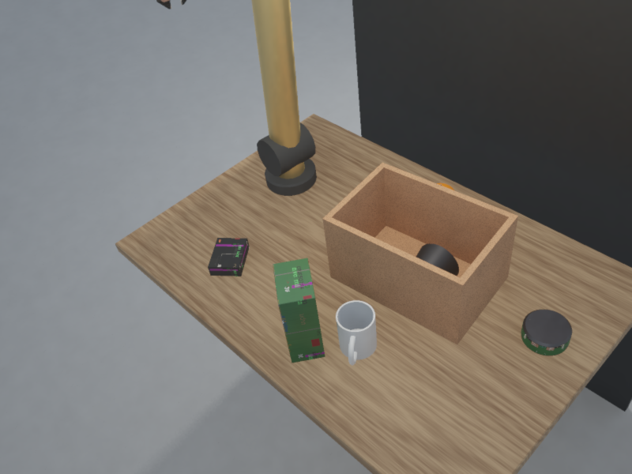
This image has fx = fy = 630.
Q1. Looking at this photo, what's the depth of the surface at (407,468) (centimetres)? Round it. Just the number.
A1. 101

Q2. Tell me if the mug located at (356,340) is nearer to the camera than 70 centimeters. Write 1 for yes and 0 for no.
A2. 0

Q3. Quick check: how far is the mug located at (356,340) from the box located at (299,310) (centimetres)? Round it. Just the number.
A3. 13

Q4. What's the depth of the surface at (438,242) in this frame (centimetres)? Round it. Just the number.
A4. 132

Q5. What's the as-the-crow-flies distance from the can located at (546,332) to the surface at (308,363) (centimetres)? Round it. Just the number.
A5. 43

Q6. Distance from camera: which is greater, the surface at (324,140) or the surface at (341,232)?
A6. surface at (324,140)

